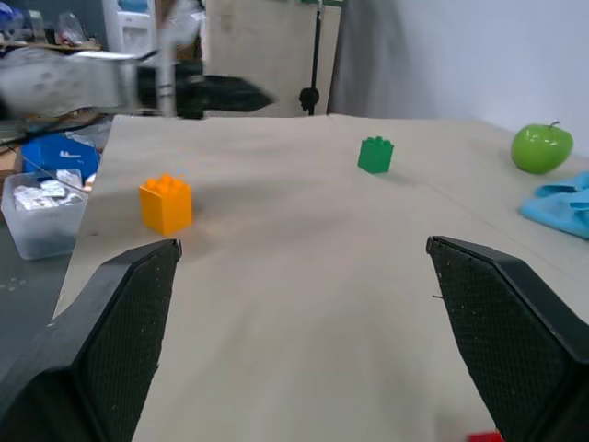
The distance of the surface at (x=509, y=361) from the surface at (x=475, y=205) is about 15.5 inches.
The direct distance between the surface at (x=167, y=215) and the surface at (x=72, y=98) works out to 5.2 inches.
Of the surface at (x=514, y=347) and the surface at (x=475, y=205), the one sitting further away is the surface at (x=475, y=205).
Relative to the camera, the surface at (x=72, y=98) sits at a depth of 12.2 inches.
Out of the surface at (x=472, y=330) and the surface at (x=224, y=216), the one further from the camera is the surface at (x=224, y=216).
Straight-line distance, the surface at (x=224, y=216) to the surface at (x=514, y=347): 11.7 inches.
